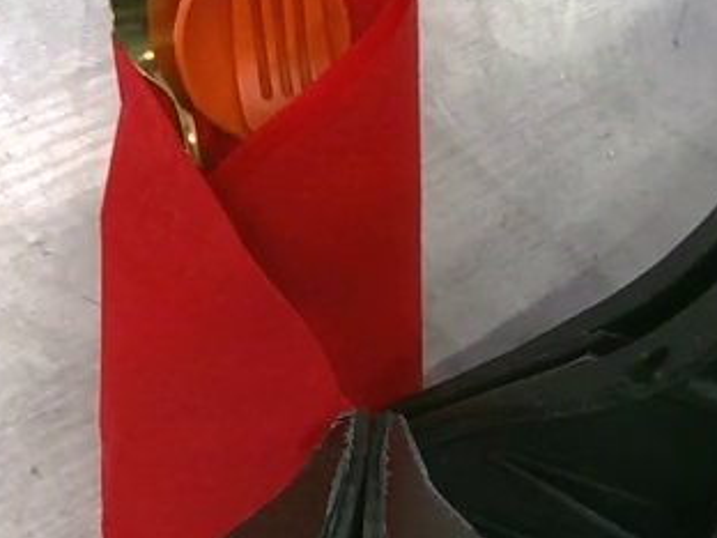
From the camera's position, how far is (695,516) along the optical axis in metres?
0.173

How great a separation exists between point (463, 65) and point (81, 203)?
10.0cm

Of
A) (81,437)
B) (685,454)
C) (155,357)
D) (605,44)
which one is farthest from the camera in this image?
(605,44)

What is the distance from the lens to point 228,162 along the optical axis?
7.88 inches

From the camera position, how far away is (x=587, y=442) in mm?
179

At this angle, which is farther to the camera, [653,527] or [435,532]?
[653,527]

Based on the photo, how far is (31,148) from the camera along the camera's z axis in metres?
0.211

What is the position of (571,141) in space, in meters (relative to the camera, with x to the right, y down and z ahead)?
(0.058, -0.034, 0.244)

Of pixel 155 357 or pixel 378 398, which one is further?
pixel 378 398

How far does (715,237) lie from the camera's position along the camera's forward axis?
0.180 m

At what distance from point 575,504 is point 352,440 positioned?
0.078m

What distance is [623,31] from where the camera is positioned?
24.5 centimetres

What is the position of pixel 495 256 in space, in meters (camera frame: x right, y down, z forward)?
(0.037, -0.003, 0.241)

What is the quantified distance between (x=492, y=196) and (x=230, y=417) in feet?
0.310

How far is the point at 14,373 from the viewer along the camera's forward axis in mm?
213

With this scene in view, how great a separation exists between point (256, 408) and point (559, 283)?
0.325 ft

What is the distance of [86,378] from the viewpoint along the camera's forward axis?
0.217m

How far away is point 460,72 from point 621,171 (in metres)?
0.054

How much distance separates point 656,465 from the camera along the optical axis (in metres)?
0.174

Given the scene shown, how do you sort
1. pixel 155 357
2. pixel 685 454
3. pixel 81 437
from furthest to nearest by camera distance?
pixel 81 437 > pixel 155 357 > pixel 685 454

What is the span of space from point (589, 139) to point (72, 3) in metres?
0.134

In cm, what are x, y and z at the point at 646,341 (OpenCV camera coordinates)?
(5.6, 1.4, 17.2)

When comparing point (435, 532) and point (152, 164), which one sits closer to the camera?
point (435, 532)
